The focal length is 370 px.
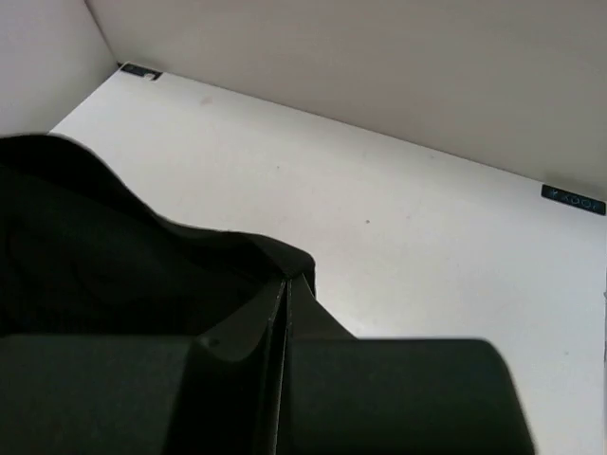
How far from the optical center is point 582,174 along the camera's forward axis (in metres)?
0.655

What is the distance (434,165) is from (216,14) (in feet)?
1.687

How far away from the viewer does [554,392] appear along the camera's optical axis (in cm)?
49.7

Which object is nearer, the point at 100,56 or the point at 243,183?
the point at 243,183

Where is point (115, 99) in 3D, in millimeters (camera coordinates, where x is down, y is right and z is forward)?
(-312, -438, 855)

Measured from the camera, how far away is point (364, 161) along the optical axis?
72.4 cm

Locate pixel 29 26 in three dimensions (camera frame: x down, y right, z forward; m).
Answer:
(-0.422, -0.558, 0.749)

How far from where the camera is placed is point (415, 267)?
600 millimetres

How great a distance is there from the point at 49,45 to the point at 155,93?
8.98 inches

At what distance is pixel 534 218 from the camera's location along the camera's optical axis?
0.645 metres

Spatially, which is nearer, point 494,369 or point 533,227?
point 494,369

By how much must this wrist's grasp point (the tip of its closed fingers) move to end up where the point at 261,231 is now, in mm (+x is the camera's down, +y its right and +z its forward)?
(-19, -68, 498)

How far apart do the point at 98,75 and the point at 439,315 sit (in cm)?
95.9

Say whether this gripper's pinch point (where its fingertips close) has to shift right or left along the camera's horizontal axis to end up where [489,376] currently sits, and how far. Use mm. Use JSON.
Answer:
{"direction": "right", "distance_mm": 23}

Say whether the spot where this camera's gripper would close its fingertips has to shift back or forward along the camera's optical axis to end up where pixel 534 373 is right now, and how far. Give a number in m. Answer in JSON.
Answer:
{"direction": "forward", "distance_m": 0.361}

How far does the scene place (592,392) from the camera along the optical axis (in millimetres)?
496

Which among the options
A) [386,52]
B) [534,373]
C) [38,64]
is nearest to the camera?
[534,373]

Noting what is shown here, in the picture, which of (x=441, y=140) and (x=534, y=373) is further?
(x=441, y=140)

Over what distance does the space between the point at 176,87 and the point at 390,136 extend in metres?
0.507

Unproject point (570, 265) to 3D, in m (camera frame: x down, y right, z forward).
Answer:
(0.053, 0.433, 0.596)

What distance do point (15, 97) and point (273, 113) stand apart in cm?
53.9

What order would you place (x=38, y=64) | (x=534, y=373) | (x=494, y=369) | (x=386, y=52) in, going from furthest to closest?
(x=38, y=64) > (x=386, y=52) > (x=534, y=373) > (x=494, y=369)

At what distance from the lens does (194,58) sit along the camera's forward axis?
2.732 feet

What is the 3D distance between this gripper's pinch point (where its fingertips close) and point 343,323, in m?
0.430

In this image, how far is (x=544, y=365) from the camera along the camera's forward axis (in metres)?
0.516

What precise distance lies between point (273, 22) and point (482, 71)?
37.4 centimetres

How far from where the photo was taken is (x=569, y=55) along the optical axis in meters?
0.520
